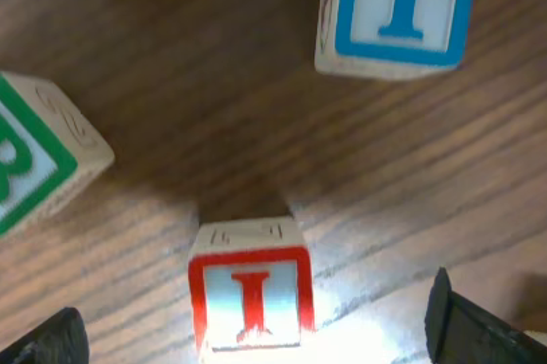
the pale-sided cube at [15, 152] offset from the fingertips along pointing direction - 0.024 m
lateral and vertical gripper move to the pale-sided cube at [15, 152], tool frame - left by 0.055 m; up by 0.035 m
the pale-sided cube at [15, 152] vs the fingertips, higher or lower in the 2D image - higher
